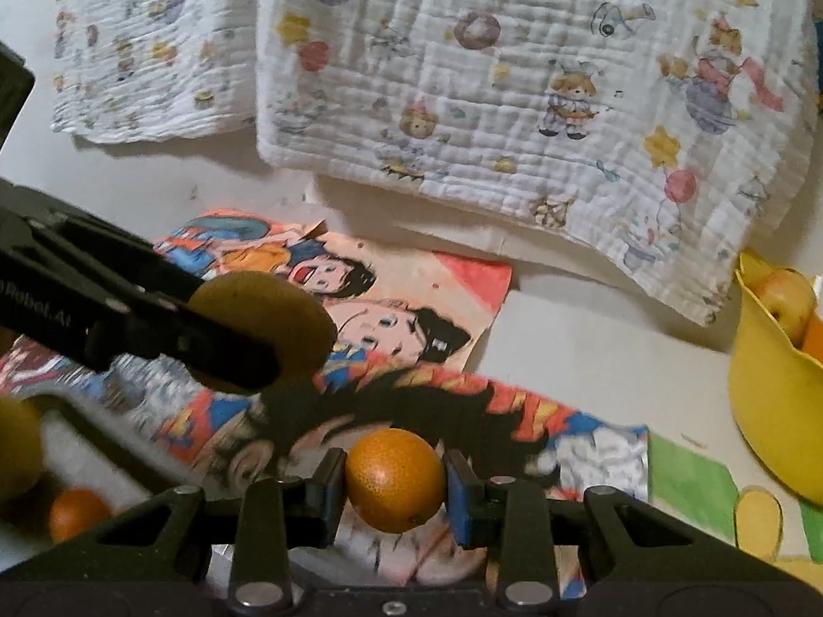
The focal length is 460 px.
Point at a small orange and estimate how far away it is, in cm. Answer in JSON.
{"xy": [394, 475], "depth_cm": 12.6}
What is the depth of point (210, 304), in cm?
16.5
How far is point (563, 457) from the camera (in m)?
0.238
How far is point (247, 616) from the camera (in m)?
0.049
